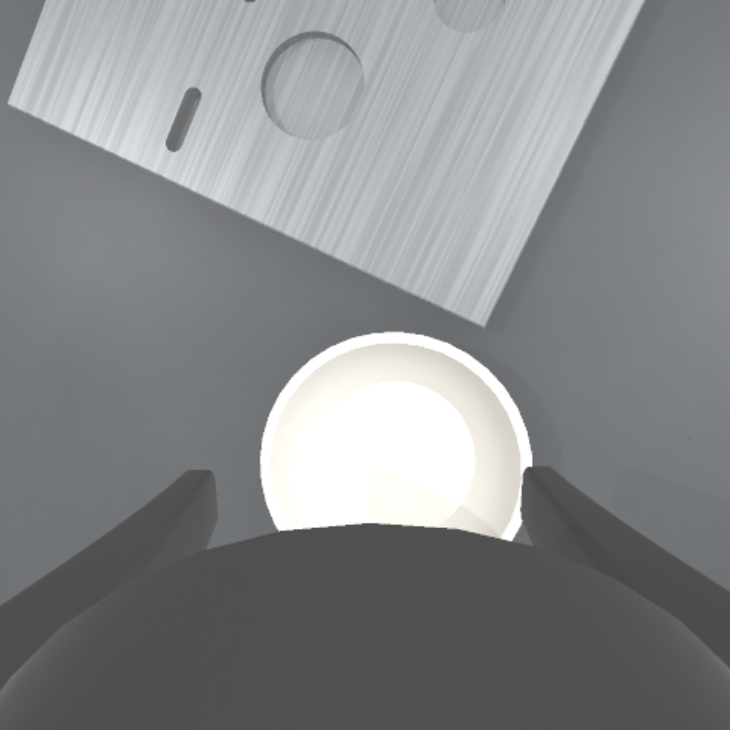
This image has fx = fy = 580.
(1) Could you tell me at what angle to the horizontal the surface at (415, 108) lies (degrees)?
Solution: about 0 deg
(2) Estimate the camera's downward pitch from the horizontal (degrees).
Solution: about 82 deg
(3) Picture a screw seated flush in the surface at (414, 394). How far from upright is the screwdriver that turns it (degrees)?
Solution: about 0 deg
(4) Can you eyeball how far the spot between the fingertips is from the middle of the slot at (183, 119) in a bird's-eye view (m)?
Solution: about 0.115 m
